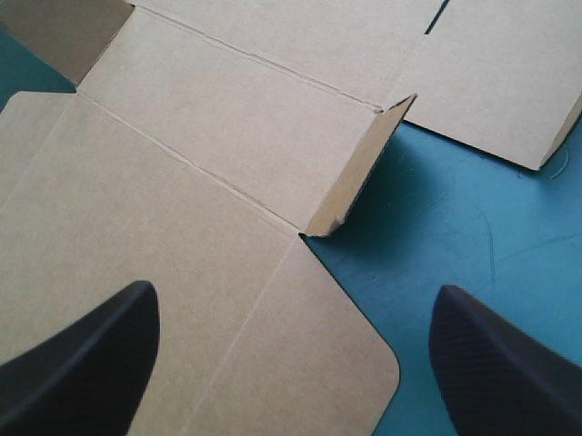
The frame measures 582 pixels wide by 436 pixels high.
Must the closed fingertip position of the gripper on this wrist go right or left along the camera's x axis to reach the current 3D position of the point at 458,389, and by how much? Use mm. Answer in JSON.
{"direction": "right", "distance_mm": 38}

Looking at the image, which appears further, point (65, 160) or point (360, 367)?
point (65, 160)

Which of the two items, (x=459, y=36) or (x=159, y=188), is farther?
(x=159, y=188)

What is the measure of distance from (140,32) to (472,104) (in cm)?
30.6

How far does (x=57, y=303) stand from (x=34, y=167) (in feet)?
0.46

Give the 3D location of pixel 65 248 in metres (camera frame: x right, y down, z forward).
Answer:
(-0.189, 0.043, 0.381)

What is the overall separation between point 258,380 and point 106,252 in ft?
0.54

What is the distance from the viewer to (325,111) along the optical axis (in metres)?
0.32

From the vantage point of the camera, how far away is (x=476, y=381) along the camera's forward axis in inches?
3.78

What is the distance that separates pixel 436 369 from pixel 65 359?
87 millimetres

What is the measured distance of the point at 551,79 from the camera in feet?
0.87

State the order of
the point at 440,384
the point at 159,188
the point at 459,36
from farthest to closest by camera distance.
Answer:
the point at 159,188, the point at 459,36, the point at 440,384

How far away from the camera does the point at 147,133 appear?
381 millimetres

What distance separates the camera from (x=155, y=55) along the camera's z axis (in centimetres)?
40.5

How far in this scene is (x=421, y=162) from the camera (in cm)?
28.1

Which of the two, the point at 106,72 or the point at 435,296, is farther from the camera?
the point at 106,72

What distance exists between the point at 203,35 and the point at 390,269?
0.26m

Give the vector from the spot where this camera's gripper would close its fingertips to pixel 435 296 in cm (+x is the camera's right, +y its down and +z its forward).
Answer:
(8.1, 2.4, 13.4)

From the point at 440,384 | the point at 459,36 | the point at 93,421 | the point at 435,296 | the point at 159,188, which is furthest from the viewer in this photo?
the point at 159,188

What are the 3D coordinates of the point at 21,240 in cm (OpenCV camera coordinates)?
(-24.0, 3.9, 40.5)

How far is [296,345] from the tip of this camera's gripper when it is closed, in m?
0.17

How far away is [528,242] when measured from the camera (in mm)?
245

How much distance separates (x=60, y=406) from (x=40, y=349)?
14 mm

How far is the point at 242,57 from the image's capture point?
1.193ft

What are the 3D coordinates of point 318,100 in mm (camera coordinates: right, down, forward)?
(21, -70, 323)

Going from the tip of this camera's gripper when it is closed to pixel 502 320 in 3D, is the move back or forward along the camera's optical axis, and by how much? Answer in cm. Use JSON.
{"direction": "back", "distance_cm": 2.2}

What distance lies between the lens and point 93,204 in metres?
0.38
